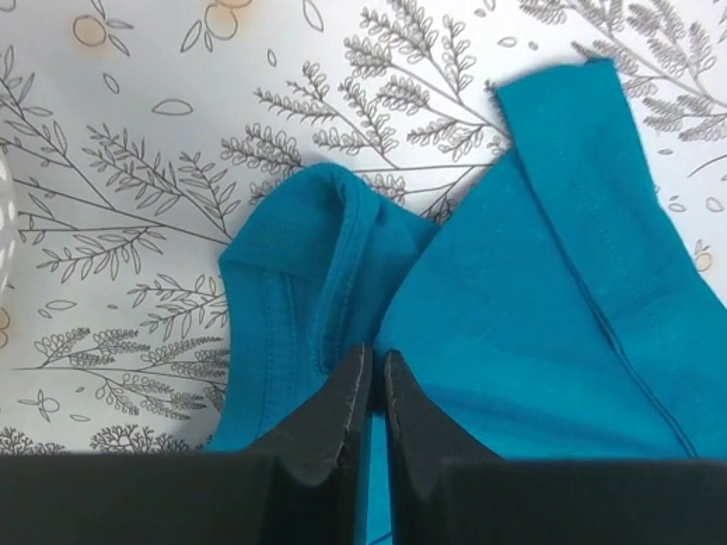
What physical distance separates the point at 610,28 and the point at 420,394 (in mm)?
147

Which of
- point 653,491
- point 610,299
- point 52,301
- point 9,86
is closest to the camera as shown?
point 653,491

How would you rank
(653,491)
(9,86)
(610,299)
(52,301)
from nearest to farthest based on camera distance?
(653,491) < (9,86) < (52,301) < (610,299)

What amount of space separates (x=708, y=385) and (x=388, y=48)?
188 mm

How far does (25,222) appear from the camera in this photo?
0.574 feet

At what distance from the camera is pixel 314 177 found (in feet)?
0.579

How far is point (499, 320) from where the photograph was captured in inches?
7.94

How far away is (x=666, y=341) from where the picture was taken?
0.702ft

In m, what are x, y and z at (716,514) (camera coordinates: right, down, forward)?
(0.020, 0.014, 0.030)

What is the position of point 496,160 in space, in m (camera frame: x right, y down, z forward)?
(0.046, -0.039, 0.190)

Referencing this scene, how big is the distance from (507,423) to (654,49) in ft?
0.470

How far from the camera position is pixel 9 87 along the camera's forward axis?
6.39 inches

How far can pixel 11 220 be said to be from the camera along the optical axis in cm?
15.3

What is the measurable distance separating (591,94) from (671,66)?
32 mm

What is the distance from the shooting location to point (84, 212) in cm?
17.6

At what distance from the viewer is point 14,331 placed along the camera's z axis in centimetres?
18.6

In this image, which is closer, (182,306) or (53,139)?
(53,139)

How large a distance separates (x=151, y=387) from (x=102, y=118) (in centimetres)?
9.3

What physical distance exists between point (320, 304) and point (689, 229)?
0.148 metres

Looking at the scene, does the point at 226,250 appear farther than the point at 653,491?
Yes

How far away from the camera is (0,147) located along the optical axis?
0.507ft

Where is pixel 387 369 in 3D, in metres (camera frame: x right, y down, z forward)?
(0.005, 0.022, 0.124)

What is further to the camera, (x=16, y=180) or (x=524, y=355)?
(x=524, y=355)
